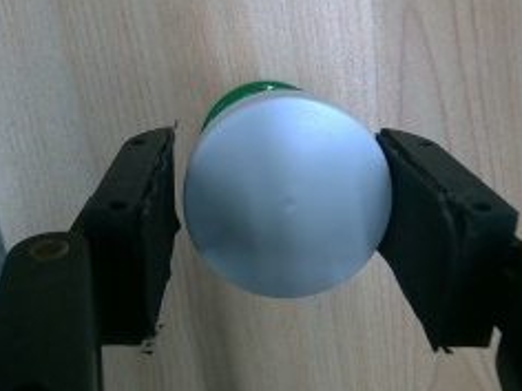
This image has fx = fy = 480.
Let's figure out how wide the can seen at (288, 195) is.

3.8 cm

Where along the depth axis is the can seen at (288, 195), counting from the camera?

8.5 cm

